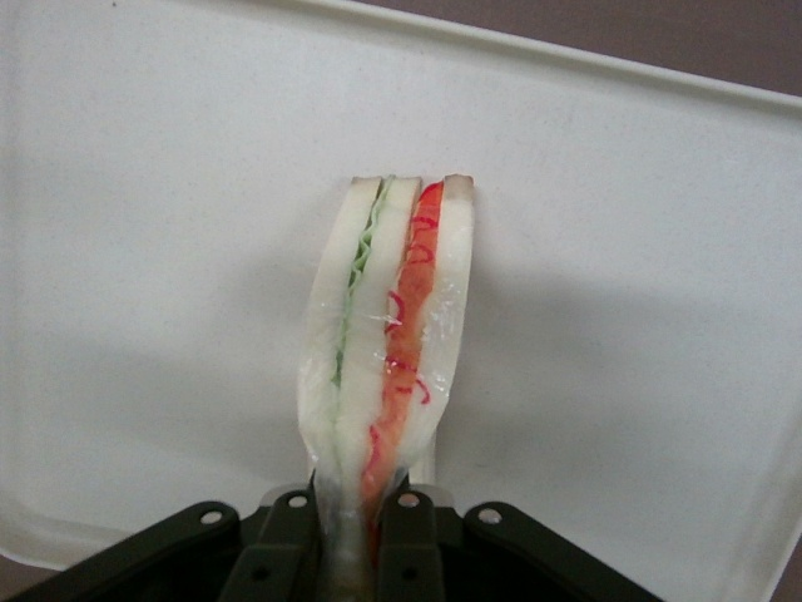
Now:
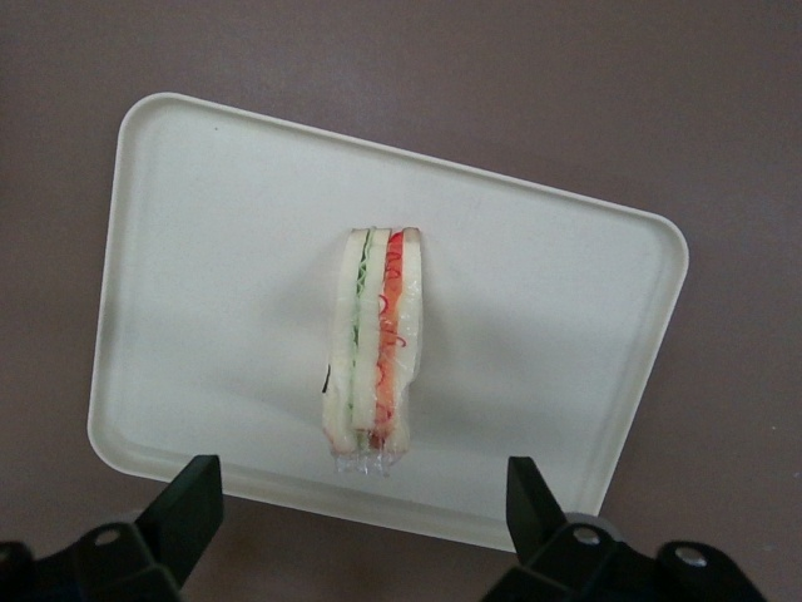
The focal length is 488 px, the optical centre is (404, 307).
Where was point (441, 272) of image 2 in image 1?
[505, 240]
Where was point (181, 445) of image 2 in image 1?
[110, 517]
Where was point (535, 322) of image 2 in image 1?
[662, 319]
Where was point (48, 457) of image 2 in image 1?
out of view
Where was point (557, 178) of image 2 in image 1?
[709, 65]
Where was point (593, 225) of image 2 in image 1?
[772, 147]
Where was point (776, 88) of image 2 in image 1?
out of view
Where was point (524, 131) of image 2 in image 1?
out of view
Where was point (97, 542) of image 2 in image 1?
on the gripper
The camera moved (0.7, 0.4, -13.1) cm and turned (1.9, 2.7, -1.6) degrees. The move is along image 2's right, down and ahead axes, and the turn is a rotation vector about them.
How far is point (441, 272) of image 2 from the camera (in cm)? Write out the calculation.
Match in image 1: (505, 240)
Lens distortion: small
Corrected for the turn = (505, 240) rotated by (-1.9, -2.7, 1.6) degrees = (482, 259)
Shift in x = 482 − 441 = 41 px
Pixels from centre = 482 − 404 = 78 px
Depth = (focal length × move right − pixels from centre × move ahead) / shift = (488 × 0.7 − 78 × (-13.1)) / 41 = (341.6 − (-1021.8)) / 41 = 1363.4 / 41 = 33.3 cm
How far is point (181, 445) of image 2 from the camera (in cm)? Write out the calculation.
Match in image 1: (110, 517)
Lens distortion: small
Corrected for the turn = (110, 517) rotated by (-1.9, -2.7, 1.6) degrees = (67, 534)
Shift in x = 67 − 181 = -114 px
Pixels from centre = 67 − 404 = -337 px
Depth = (focal length × move right − pixels from centre × move ahead) / shift = (488 × 0.7 − (-337) × (-13.1)) / (-114) = (341.6 − 4414.7) / (-114) = -4073.1 / (-114) = 35.7 cm
